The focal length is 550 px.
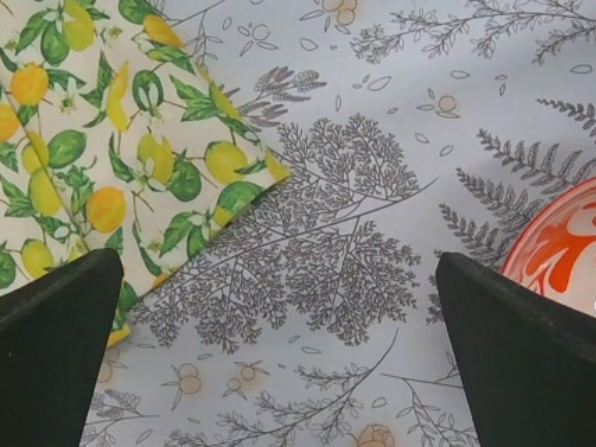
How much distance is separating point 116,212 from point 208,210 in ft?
0.164

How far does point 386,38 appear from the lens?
25.1cm

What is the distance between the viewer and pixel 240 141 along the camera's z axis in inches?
9.79

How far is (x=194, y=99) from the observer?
0.818 feet

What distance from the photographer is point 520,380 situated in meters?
0.102

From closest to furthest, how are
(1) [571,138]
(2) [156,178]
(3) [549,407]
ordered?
1. (3) [549,407]
2. (1) [571,138]
3. (2) [156,178]

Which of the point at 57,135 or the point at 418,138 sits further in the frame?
the point at 57,135

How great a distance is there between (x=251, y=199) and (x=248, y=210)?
0.019m

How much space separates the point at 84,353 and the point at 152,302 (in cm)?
14.9

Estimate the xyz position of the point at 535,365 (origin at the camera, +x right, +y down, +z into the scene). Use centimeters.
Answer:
(4.1, 2.4, 9.5)

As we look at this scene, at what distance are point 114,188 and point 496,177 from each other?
0.180 m

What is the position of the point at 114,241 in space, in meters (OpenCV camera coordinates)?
(-0.091, 0.009, 0.271)

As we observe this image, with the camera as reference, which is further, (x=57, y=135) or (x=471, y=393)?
(x=57, y=135)

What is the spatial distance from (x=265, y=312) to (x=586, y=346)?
0.625 feet

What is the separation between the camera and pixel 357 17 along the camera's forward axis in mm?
253

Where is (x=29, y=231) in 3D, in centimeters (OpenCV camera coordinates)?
(-13.6, 0.4, 27.3)

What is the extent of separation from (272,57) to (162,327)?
143mm

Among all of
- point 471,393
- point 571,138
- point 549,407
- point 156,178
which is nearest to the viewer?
point 549,407

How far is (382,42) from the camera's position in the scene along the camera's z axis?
25.1 centimetres

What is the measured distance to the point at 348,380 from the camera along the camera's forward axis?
10.19 inches

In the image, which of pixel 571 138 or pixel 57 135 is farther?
pixel 57 135

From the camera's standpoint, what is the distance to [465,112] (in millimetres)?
246

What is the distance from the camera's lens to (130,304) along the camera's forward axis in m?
0.270
